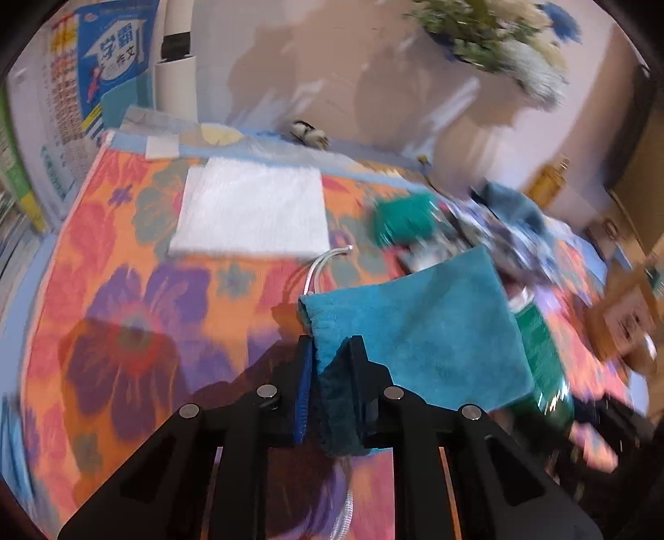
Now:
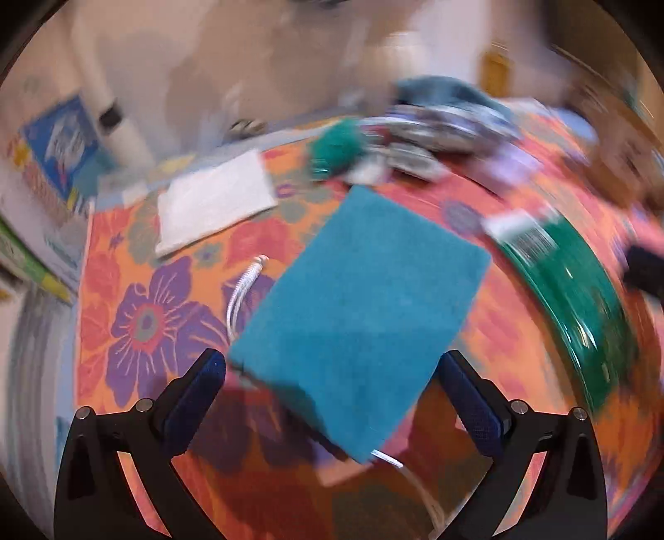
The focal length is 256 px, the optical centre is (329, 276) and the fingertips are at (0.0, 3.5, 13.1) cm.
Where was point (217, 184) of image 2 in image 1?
[265, 193]
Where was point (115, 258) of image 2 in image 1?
[114, 219]
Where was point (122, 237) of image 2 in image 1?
[129, 197]
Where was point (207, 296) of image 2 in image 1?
[225, 338]
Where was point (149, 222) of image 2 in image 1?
[168, 196]
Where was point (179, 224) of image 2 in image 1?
[206, 222]
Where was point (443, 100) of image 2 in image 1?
[515, 219]
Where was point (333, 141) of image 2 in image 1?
[410, 215]
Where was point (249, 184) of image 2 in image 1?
[303, 214]
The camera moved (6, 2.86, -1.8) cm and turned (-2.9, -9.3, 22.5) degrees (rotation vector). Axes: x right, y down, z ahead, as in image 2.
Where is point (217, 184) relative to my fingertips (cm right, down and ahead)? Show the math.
Match in image 1: (265, 193)
Lens distortion: too large to triangulate
Depth: about 20.6 cm
Right of the camera: about -10.2 cm
Down from the camera: about -8.4 cm
From the fingertips = (right, down, depth) - fingertips = (-10.2, -8.4, 20.6) - (0.0, 3.5, 13.1) = (-10.2, -11.9, 7.5) cm
Between the fingers? no
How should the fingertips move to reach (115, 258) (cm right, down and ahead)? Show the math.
Match in image 1: (114, 219)
Lens distortion: too large to triangulate
Depth: about 18.0 cm
Right of the camera: about -20.4 cm
Down from the camera: about -1.8 cm
From the fingertips = (right, down, depth) - fingertips = (-20.4, -1.8, 18.0) - (0.0, 3.5, 13.1) = (-20.4, -5.3, 4.9) cm
Between the fingers? no
